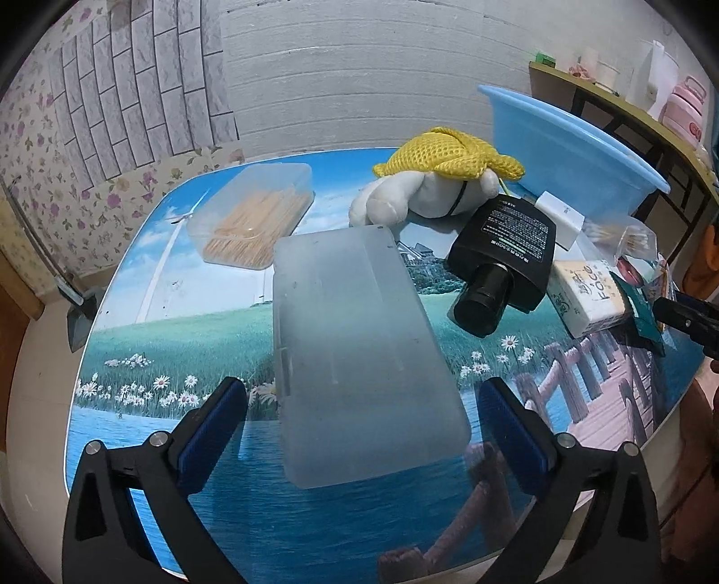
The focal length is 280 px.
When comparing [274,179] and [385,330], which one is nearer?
[385,330]

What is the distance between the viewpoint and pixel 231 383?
0.314 feet

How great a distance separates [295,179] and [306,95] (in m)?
0.607

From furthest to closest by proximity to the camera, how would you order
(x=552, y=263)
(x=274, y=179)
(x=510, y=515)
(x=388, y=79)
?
(x=388, y=79) → (x=274, y=179) → (x=552, y=263) → (x=510, y=515)

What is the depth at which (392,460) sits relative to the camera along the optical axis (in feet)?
0.236

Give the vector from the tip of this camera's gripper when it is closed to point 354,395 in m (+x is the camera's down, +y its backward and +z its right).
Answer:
(-0.005, 0.048, -0.002)

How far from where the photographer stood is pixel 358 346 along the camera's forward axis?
94mm

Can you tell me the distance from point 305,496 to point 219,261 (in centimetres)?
14.6

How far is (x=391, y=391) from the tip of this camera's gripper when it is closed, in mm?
48

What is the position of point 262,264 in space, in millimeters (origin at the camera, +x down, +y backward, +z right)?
(-22, -160, -60)

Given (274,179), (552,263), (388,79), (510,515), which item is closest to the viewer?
(510,515)

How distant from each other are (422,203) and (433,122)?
28.80 inches

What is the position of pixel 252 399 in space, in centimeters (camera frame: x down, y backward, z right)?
(4.4, -11.1, -4.8)

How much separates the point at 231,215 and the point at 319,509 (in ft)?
0.595

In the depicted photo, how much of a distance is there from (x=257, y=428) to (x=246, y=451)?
0.038ft

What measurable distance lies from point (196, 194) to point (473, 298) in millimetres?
275

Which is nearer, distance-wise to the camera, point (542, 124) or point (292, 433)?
point (292, 433)

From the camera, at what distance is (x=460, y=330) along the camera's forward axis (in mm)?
133

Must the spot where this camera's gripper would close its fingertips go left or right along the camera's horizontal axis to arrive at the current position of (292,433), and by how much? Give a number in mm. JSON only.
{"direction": "left", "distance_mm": 21}

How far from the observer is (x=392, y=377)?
0.285 ft

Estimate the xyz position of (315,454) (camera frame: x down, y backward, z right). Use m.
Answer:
(0.046, -0.072, -0.013)

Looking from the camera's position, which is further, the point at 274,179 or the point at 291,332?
the point at 274,179

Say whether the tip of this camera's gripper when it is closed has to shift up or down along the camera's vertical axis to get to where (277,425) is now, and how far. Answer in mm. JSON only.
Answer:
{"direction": "down", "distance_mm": 18}

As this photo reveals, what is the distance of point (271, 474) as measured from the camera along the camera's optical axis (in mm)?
91

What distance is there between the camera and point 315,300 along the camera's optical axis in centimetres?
10.5

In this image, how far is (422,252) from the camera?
170 mm

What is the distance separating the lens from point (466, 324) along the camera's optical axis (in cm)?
12.9
